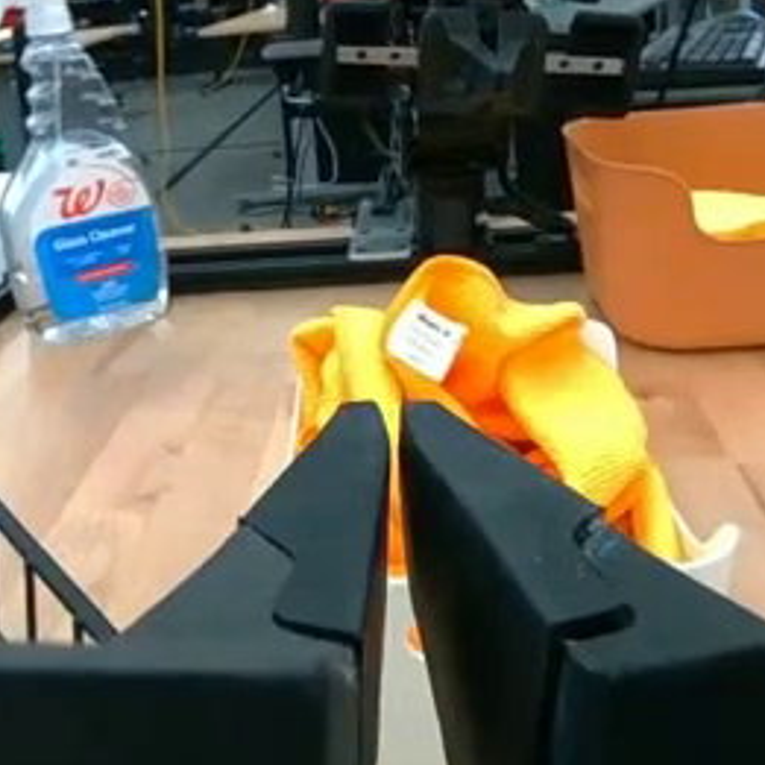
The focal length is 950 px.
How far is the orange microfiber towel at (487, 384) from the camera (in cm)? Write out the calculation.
Real size ≈ 13.7 cm
Opposite edges: (299, 327), (646, 434)
Size in the image = √((646 - 299)² + (434 - 327)²) = 363 px
Distance = focal length · real size / size in the image = 950 · 13.7 / 363 = 35.9 cm
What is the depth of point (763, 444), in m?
0.475
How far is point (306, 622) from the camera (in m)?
0.061
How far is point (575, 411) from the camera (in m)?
0.329
